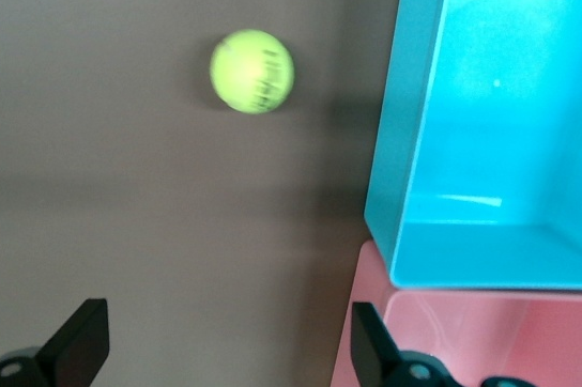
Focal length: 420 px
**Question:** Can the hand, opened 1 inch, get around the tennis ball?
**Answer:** no

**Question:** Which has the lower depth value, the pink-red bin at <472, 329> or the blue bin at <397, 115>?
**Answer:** the blue bin

